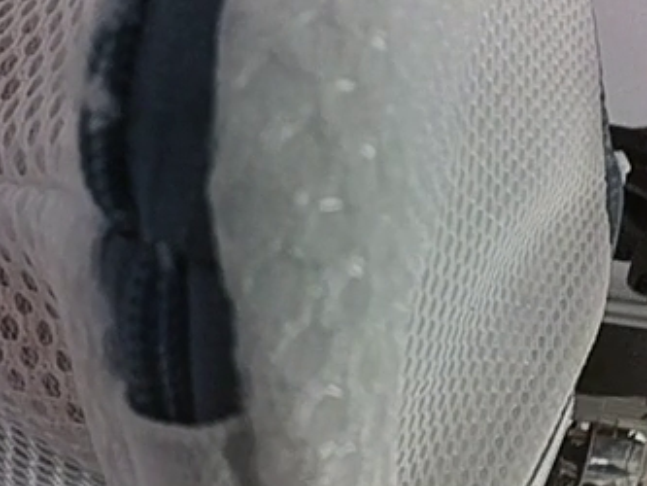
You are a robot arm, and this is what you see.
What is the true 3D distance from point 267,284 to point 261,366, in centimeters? It's about 0.7 centimeters.
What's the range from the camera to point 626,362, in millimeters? Roughly 2010 millimeters from the viewpoint.
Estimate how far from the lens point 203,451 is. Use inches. I'd estimate 2.2 inches.
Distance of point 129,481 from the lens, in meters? About 0.062 meters from the camera.
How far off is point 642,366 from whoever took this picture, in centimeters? Point 642,366 sits about 199.5 centimeters away.
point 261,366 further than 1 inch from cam Yes.
